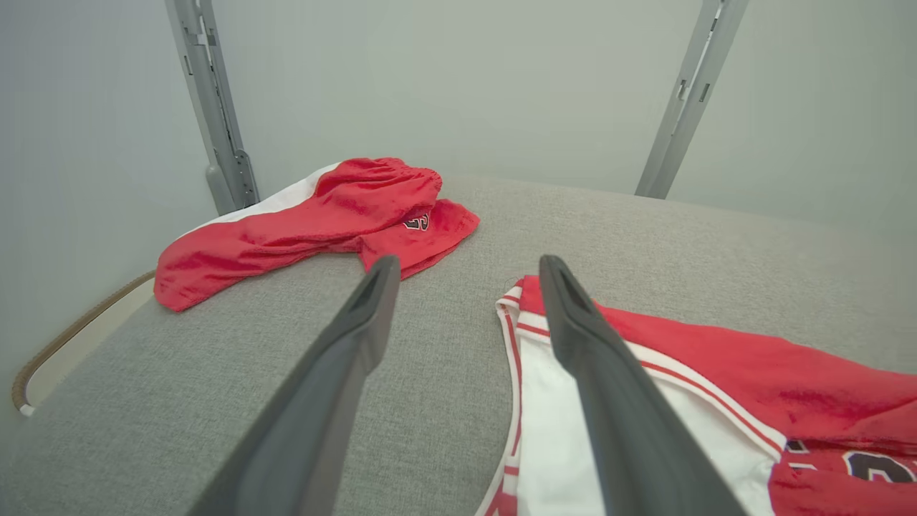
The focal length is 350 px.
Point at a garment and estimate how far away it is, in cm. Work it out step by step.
Pixel: (364, 208)
Opposite edges: (164, 250), (463, 206)
Apparent span = sqrt((463 - 164)^2 + (250 - 206)^2) = 302 px
True span: about 28.7 cm
Distance from the camera = focal length * true span / apparent span = 350 * 28.7 / 302 = 33.3 cm
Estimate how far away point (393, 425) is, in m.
0.21
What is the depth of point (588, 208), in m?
0.44
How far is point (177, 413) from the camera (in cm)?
20.4
